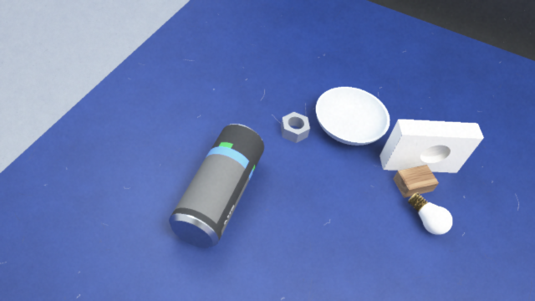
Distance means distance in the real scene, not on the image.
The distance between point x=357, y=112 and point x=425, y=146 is 113 mm.
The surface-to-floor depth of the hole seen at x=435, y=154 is 9 mm.
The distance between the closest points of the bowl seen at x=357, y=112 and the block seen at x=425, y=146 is 10 mm.
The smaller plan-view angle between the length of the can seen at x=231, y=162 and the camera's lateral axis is 69°.
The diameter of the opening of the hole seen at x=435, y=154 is 34 mm.
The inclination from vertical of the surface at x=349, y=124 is 90°.
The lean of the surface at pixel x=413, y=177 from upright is 90°.
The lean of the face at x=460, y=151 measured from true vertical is 0°.
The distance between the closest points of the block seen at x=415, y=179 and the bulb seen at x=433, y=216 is 5 mm.
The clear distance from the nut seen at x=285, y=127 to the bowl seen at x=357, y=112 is 11 mm.
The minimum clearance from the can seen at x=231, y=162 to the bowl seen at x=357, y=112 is 83 mm.
